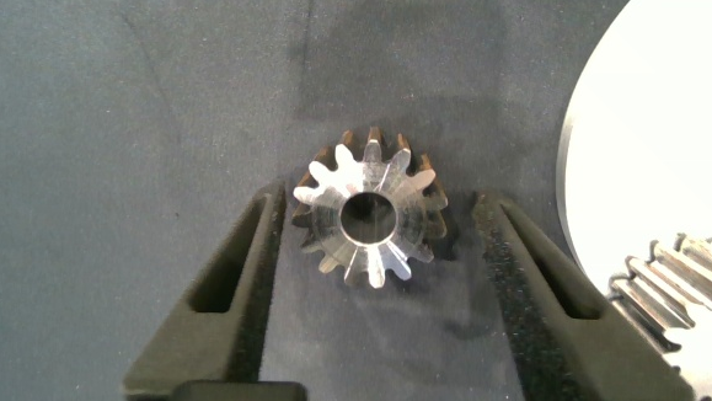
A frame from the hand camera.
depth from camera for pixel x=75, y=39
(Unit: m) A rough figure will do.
0.12 m

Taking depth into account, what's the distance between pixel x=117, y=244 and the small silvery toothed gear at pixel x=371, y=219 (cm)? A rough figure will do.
9 cm

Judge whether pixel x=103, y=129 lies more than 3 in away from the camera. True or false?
True

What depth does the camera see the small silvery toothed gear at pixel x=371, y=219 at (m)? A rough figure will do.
0.12 m

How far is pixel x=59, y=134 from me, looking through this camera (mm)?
130 mm

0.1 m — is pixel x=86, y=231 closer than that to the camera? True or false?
False

